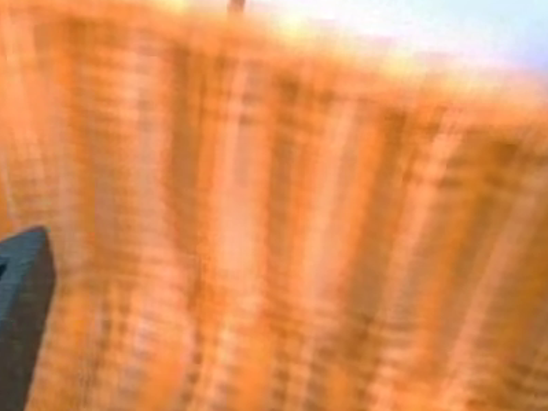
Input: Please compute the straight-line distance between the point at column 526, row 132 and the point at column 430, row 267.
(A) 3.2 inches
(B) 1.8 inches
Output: B
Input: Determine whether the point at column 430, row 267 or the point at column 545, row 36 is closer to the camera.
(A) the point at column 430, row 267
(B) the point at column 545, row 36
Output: B
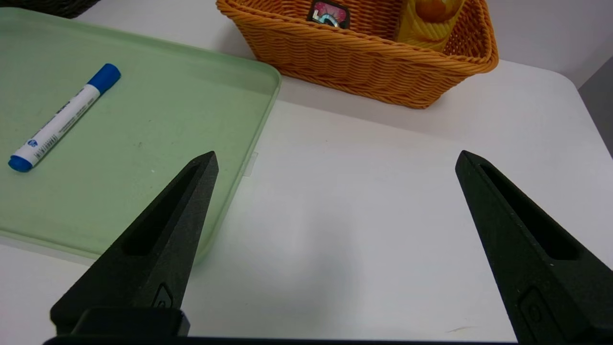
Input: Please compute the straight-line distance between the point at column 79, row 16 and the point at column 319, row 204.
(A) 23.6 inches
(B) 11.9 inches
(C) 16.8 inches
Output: C
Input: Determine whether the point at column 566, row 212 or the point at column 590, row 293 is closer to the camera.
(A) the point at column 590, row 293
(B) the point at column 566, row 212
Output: A
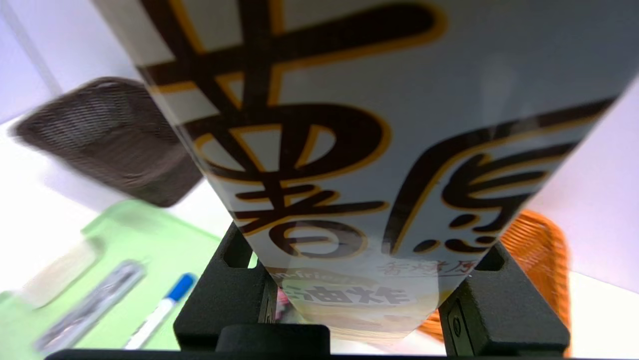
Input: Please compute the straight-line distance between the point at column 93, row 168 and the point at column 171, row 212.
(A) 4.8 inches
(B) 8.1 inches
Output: A
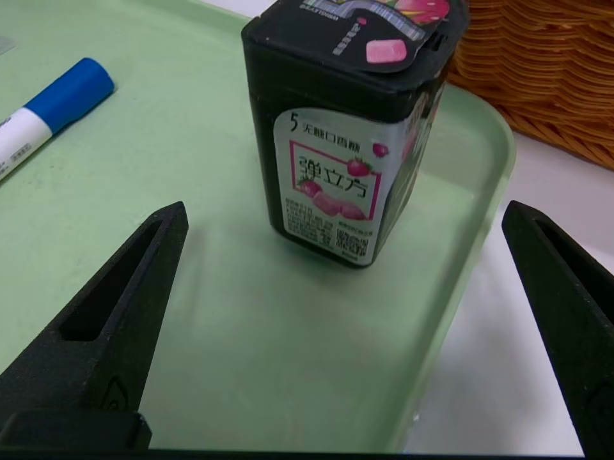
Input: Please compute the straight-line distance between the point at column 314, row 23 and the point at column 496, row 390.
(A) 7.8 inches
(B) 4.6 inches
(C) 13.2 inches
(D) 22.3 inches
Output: B
